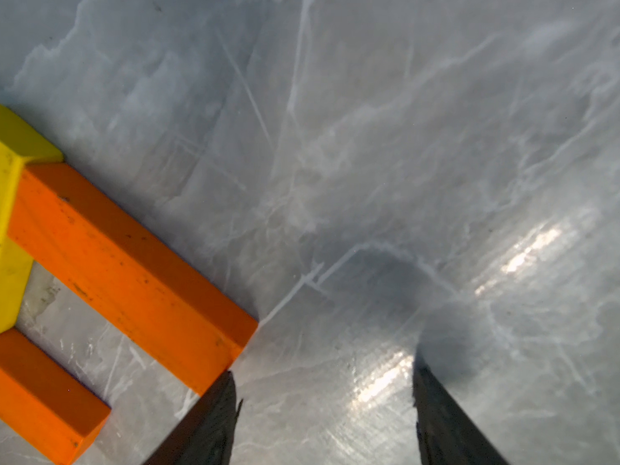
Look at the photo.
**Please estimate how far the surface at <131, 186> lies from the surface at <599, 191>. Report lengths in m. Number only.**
0.143

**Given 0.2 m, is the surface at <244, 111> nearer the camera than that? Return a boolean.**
true

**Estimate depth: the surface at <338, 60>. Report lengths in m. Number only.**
0.076

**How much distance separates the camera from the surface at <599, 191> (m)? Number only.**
0.068

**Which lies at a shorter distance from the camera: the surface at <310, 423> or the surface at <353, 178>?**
surface at <353, 178>

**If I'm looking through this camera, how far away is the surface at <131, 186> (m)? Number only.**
0.104

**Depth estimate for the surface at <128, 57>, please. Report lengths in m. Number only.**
0.091

